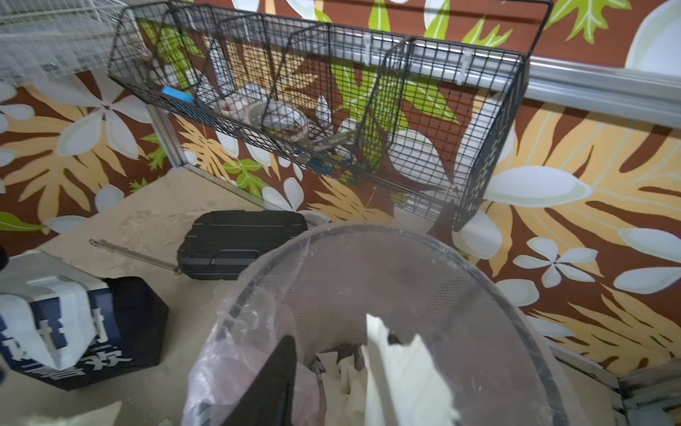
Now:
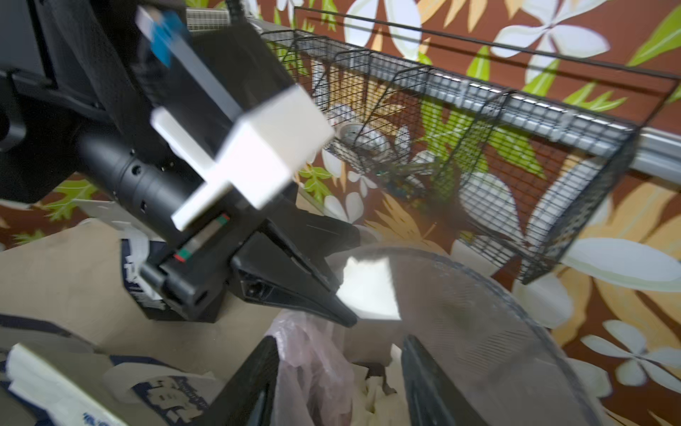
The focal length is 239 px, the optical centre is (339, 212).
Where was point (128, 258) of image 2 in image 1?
[3, 334]
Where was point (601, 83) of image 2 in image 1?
[489, 18]
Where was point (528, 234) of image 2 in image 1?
[454, 181]
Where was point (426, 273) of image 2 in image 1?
[366, 247]
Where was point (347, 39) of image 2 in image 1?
[236, 6]
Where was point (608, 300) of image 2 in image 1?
[526, 221]
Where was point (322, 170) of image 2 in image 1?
[251, 162]
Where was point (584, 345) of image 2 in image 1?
[515, 265]
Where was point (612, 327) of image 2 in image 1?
[533, 243]
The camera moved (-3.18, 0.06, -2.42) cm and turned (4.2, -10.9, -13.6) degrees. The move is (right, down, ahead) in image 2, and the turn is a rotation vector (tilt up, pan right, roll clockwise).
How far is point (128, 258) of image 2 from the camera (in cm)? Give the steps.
In image 1: (3, 334)
Lens distortion: small, but non-square pixels can throw off triangulation
Estimated depth ≈ 37.2 cm
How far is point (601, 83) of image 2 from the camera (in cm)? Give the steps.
In image 1: (489, 18)
Lens distortion: small, but non-square pixels can throw off triangulation
Estimated depth ≈ 24.5 cm
